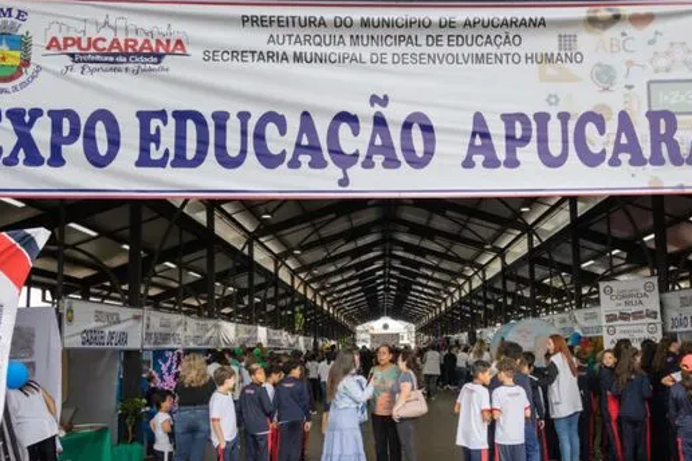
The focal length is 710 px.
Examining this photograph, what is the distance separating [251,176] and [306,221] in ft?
54.8

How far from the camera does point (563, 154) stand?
5354 millimetres

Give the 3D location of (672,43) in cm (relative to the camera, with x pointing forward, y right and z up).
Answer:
(548, 259, 149)

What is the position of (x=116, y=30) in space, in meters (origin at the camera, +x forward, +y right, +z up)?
(5.65, -1.74, 1.53)

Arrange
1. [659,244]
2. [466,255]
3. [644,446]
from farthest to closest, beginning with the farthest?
[466,255] > [659,244] > [644,446]

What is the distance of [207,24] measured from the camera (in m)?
5.65

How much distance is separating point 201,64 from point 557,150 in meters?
2.80

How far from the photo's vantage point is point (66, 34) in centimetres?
563

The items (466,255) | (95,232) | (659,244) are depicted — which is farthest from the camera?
(466,255)

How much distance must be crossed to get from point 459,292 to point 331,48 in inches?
1489

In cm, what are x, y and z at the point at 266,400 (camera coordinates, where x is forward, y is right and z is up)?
(768, -84, -182)

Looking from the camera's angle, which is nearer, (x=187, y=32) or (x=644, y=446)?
(x=187, y=32)

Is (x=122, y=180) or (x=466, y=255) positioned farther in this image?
(x=466, y=255)

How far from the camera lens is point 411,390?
7.62 meters

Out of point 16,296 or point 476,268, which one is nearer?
point 16,296

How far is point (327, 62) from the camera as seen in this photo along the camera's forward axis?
5592 millimetres

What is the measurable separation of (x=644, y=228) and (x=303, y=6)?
15.3 meters

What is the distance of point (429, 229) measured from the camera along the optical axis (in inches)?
1034

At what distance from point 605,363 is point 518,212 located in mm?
12054

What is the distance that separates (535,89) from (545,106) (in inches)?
6.3

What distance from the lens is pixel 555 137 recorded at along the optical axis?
5382mm

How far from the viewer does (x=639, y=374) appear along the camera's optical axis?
7.39 metres

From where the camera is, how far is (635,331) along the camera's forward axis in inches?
404
